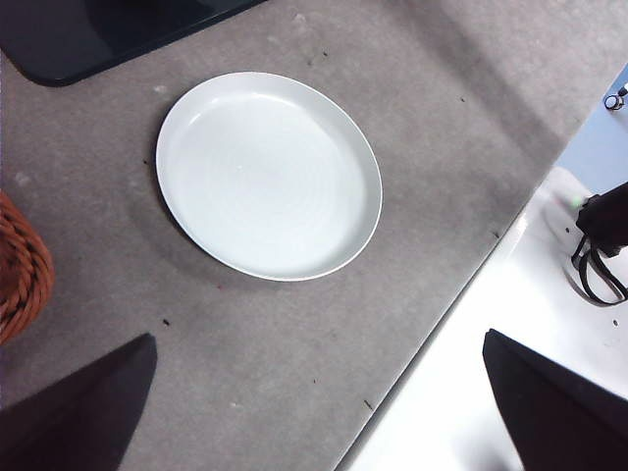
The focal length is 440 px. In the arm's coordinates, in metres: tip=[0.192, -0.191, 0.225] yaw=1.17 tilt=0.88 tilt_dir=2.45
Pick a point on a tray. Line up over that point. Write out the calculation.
Tray: at (59, 40)
Spot straight below the gripper: (225, 415)
Error right in the picture ≈ -0.154 m
Error up in the picture ≈ 0.262 m
Picture right, in the arm's axes = (cos(yaw), sin(yaw)) = (cos(1.17), sin(1.17)) = (0.390, 0.921)
Picture up, in the arm's axes = (-sin(yaw), cos(yaw)) = (-0.921, 0.390)
Move = error right × picture right + error up × picture up = -0.154 × (0.390, 0.921) + 0.262 × (-0.921, 0.390) = (-0.301, -0.040) m
Goal = tip + move = (0.192, -0.191) + (-0.301, -0.040) = (-0.109, -0.231) m
Length of the move = √((-0.301)² + (-0.040)²) = 0.304 m
Lined up to begin with (within 0.02 m)? 0.304 ≥ 0.02, so no
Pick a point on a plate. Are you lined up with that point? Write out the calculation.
Plate: at (267, 176)
Spot straight below the gripper: (225, 415)
Error right in the picture ≈ 0.016 m
Error up in the picture ≈ 0.184 m
Picture right, in the arm's axes = (cos(yaw), sin(yaw)) = (cos(1.17), sin(1.17)) = (0.390, 0.921)
Picture up, in the arm's axes = (-sin(yaw), cos(yaw)) = (-0.921, 0.390)
Move = error right × picture right + error up × picture up = 0.016 × (0.390, 0.921) + 0.184 × (-0.921, 0.390) = (-0.163, 0.086) m
Goal = tip + move = (0.192, -0.191) + (-0.163, 0.086) = (0.029, -0.105) m
Length of the move = √((-0.163)² + 0.086²) = 0.184 m
Lined up (within 0.02 m)? 0.184 ≥ 0.02, so no
